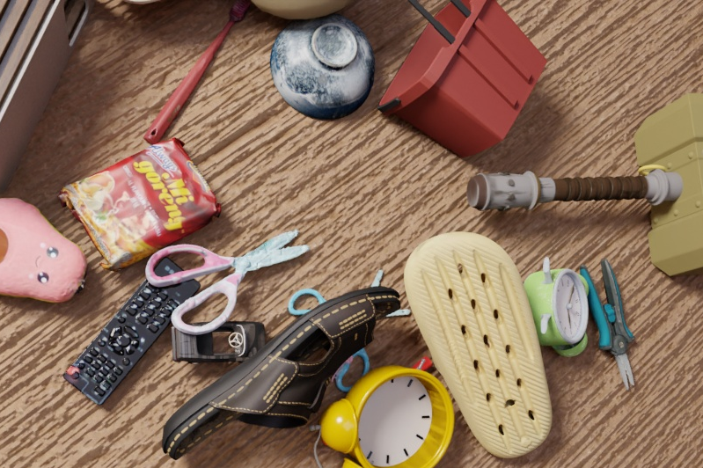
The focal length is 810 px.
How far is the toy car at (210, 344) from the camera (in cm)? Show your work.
Opposite edges: (171, 342), (266, 341)
Physical span across the line of sight ≈ 9.1 cm
Span in the image = √((266 - 171)² + (342 - 341)²) = 95 px
Depth = focal length · physical span / span in the image = 810 · 9.1 / 95 = 77.6 cm
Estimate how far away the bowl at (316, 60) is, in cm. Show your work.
Opposite edges: (331, 14), (331, 120)
Physical span across the line of sight ≈ 11.0 cm
Span in the image = 120 - 14 = 106 px
Depth = focal length · physical span / span in the image = 810 · 11.0 / 106 = 84.1 cm
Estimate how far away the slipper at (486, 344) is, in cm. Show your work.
Opposite edges: (442, 233), (530, 452)
Physical span across the line of sight ≈ 24.4 cm
Span in the image = √((530 - 442)² + (452 - 233)²) = 236 px
Depth = focal length · physical span / span in the image = 810 · 24.4 / 236 = 83.7 cm
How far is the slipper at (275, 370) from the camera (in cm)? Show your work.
Opposite edges: (174, 458), (396, 291)
Physical span across the line of sight ≈ 26.2 cm
Span in the image = √((396 - 174)² + (458 - 291)²) = 278 px
Depth = focal length · physical span / span in the image = 810 · 26.2 / 278 = 76.3 cm
